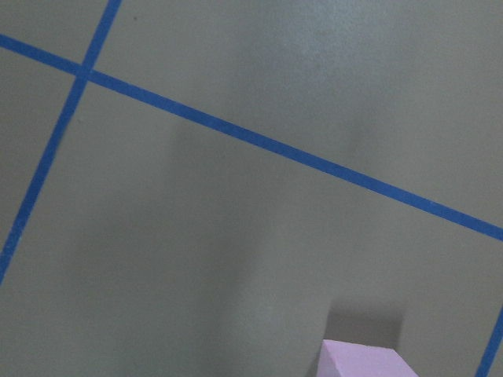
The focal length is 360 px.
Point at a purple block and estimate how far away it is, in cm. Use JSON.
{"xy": [343, 359], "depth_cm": 27.0}
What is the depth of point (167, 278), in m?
0.30
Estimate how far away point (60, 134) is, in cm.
29.2
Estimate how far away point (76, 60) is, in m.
0.29
